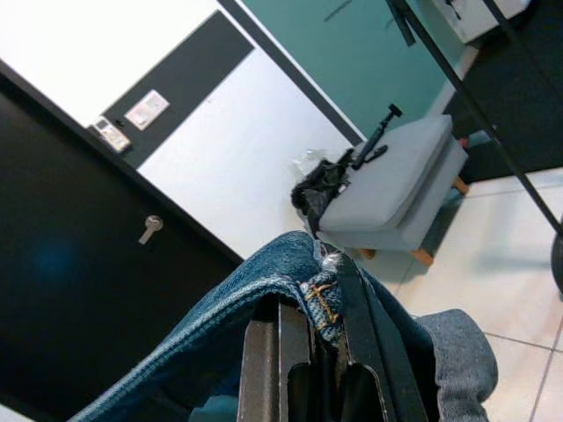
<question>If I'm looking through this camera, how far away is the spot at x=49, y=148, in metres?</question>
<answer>1.232 metres</answer>
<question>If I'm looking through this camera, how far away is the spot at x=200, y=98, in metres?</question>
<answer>1.400 metres</answer>
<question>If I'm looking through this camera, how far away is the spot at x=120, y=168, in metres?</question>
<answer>1.275 metres</answer>
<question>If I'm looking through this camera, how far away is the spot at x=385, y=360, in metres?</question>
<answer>0.071 metres</answer>
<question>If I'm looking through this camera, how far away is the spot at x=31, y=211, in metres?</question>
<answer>1.198 metres</answer>
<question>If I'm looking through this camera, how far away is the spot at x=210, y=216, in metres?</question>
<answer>1.375 metres</answer>
